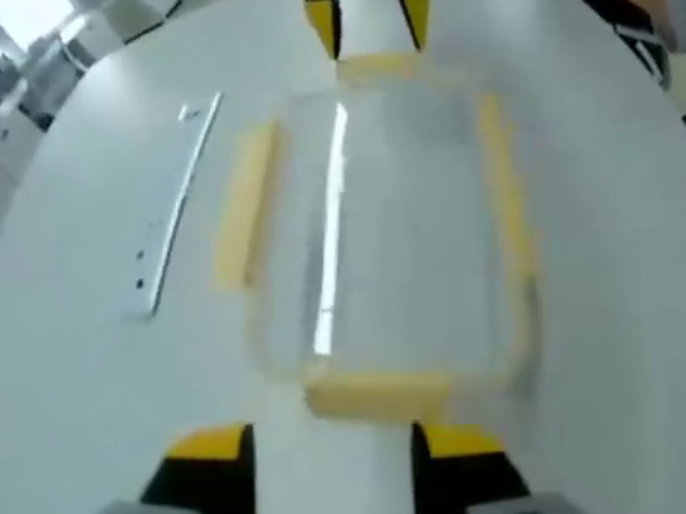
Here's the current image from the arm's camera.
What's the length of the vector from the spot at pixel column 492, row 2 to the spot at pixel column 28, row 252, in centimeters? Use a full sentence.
A string stretched from the spot at pixel column 492, row 2 to the spot at pixel column 28, row 252 would measure 83.8 centimeters.
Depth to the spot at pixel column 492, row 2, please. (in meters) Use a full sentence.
The camera is separated from the spot at pixel column 492, row 2 by 0.389 meters.
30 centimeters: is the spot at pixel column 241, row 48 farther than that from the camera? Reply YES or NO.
YES
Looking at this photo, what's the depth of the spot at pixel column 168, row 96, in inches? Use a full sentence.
From where the picture was taken, the spot at pixel column 168, row 96 is about 17.9 inches away.
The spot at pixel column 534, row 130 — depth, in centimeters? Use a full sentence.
The camera is separated from the spot at pixel column 534, row 130 by 27.3 centimeters.
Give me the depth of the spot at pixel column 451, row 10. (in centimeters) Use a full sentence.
Measured from the camera, the spot at pixel column 451, row 10 is 39.1 centimeters away.
